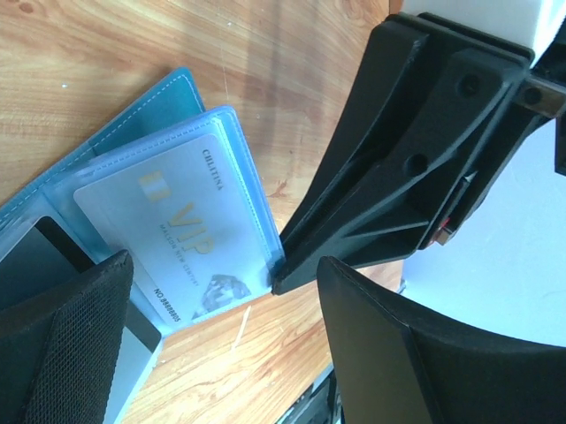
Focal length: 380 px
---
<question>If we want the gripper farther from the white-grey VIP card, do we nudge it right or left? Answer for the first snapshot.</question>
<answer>Right.</answer>
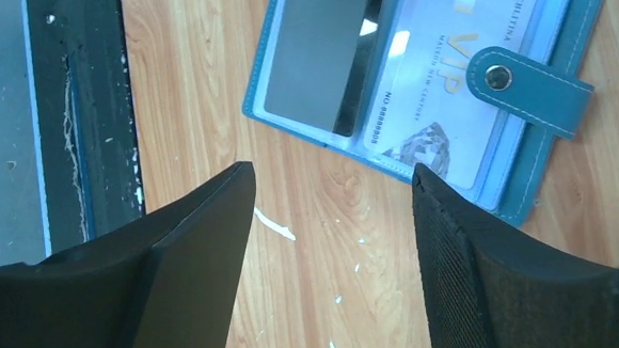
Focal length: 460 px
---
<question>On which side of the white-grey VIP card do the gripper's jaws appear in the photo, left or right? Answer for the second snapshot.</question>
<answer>Left.</answer>
